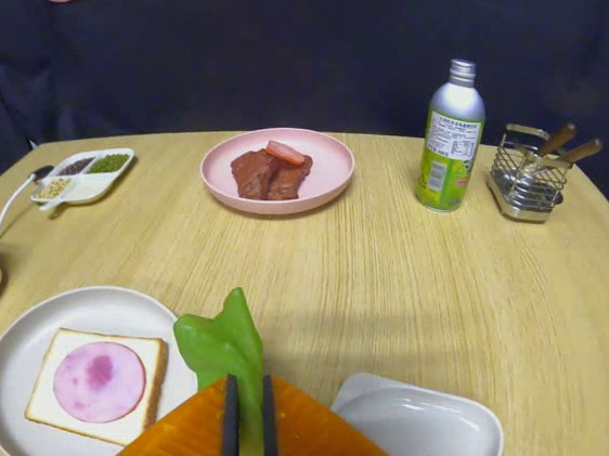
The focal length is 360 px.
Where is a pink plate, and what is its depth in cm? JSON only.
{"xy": [315, 140], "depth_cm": 50.4}
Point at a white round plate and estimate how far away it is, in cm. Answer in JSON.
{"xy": [104, 308], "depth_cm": 29.9}
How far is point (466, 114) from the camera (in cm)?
28.1
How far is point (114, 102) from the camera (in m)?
0.767
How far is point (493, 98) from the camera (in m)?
0.488
